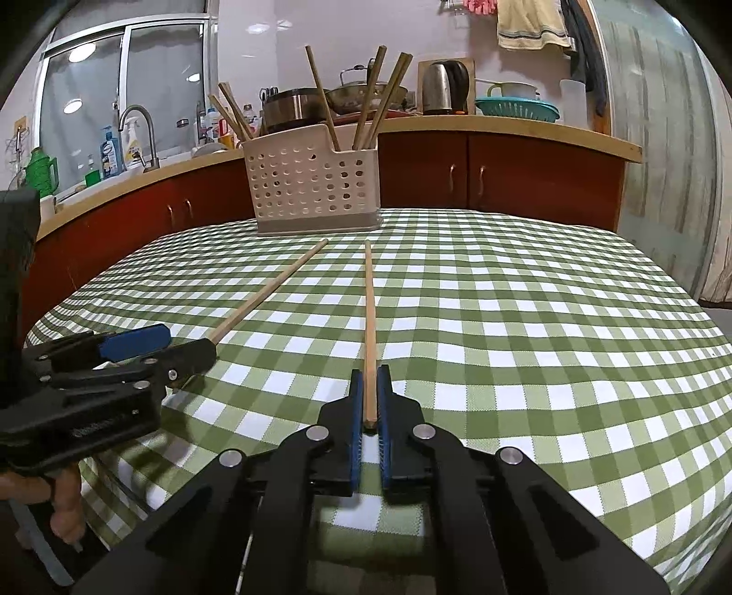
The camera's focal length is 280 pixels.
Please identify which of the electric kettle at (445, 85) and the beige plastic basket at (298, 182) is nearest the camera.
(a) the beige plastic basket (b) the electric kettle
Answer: (a) the beige plastic basket
